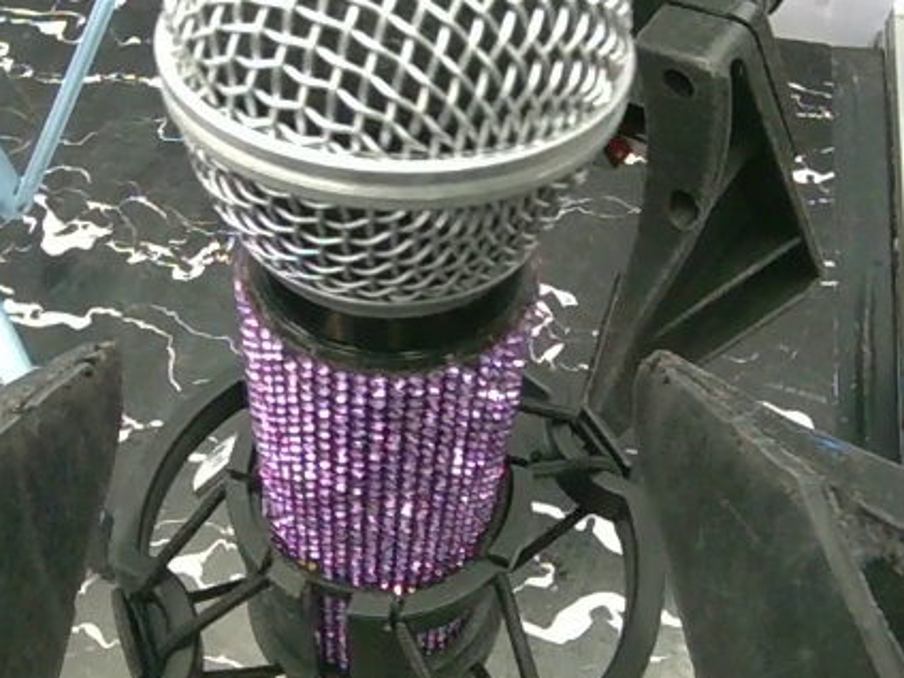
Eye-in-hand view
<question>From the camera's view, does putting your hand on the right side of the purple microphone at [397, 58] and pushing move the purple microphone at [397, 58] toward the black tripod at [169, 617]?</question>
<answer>yes</answer>
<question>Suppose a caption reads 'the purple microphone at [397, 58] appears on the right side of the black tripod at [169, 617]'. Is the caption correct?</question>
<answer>yes</answer>
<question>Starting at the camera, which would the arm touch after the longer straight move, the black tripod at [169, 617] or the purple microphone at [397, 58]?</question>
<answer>the black tripod</answer>
